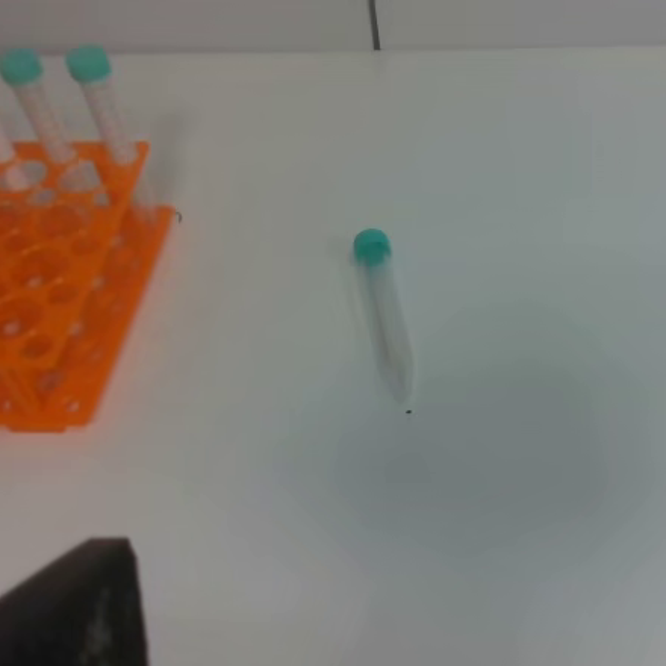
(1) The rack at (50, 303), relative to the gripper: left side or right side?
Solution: left
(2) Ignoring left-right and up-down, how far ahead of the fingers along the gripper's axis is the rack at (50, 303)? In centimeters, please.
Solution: 33.8 centimeters
